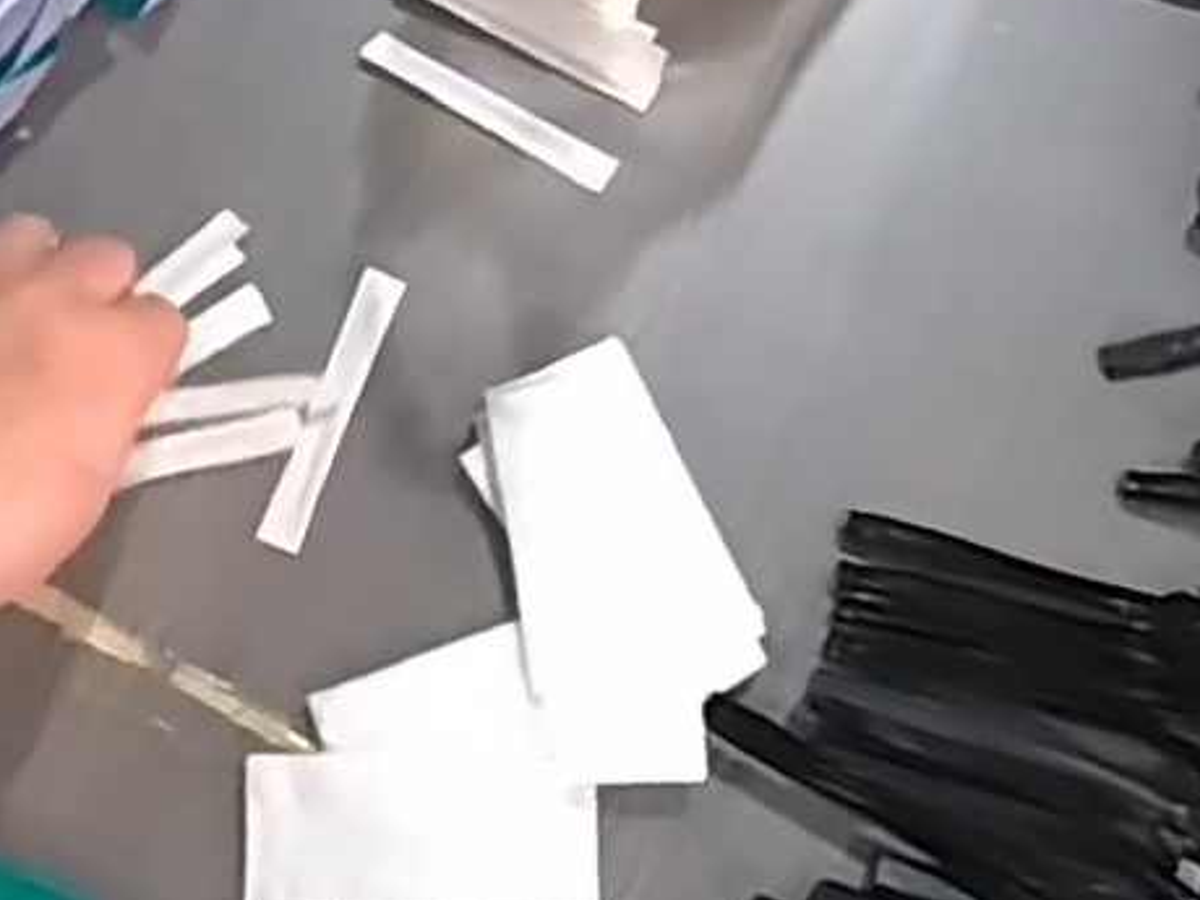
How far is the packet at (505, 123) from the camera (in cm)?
54.2
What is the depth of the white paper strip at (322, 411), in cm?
50.3
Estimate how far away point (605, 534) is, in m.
0.476
